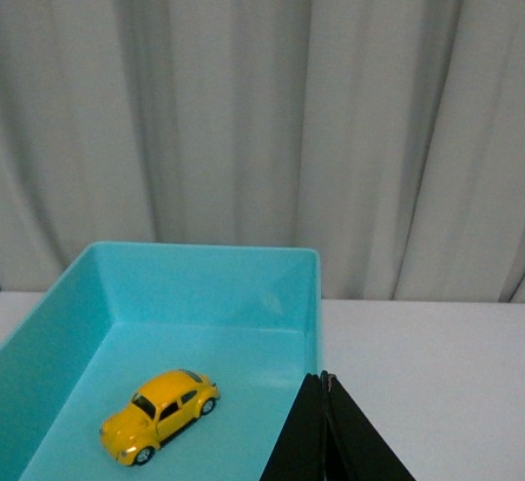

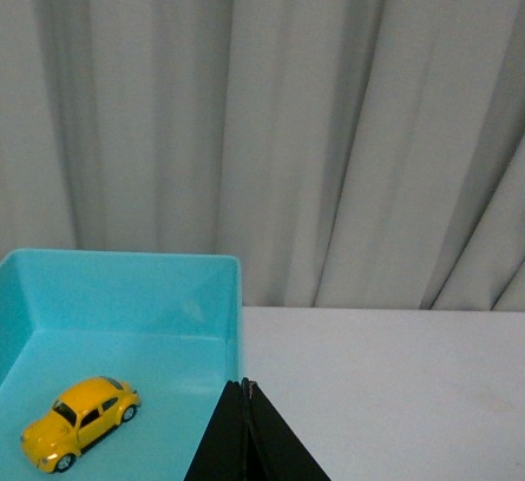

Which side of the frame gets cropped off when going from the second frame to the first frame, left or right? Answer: Right
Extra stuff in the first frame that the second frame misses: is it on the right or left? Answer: Left
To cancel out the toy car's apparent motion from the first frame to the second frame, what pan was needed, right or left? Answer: Left
